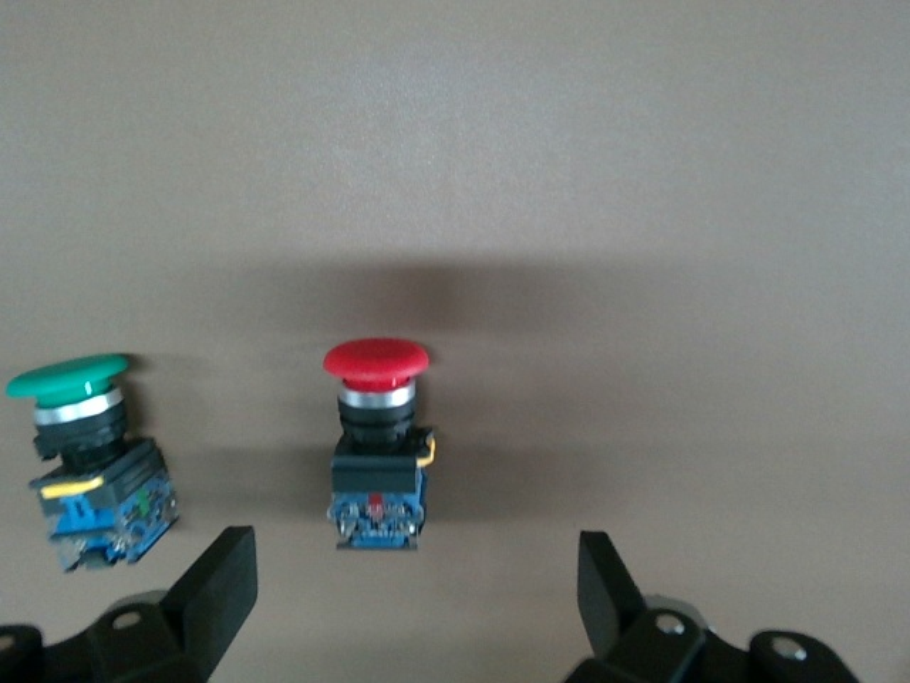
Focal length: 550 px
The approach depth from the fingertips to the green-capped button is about 4.0 cm.
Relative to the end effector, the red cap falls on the left.
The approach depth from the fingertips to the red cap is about 4.4 cm.
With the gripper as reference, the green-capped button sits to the left.
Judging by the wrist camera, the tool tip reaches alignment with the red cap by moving up.
